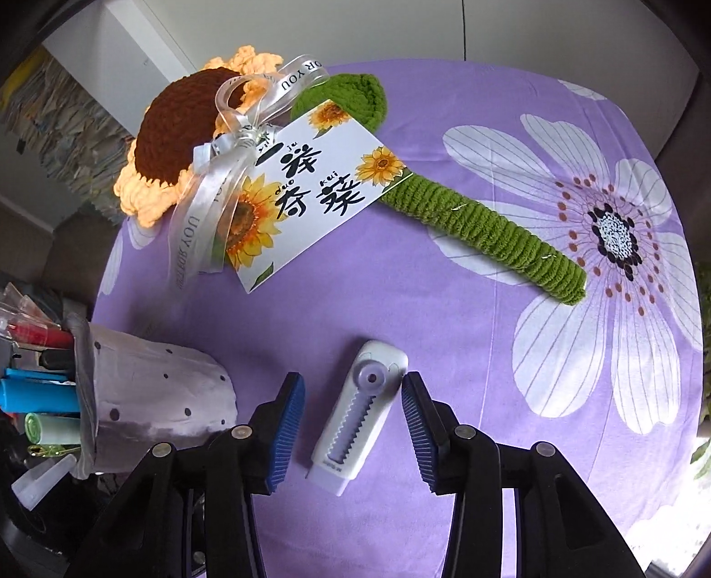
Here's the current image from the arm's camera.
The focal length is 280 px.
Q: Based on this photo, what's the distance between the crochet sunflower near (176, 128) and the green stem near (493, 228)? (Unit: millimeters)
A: About 234 mm
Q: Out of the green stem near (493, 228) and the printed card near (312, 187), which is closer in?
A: The green stem
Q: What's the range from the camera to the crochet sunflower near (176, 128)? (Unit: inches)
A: About 6.3 in
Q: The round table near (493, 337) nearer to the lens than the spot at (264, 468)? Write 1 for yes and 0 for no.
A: 0
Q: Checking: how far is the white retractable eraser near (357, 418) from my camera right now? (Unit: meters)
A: About 0.116 m
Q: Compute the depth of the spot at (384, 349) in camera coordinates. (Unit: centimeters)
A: About 12.5 cm
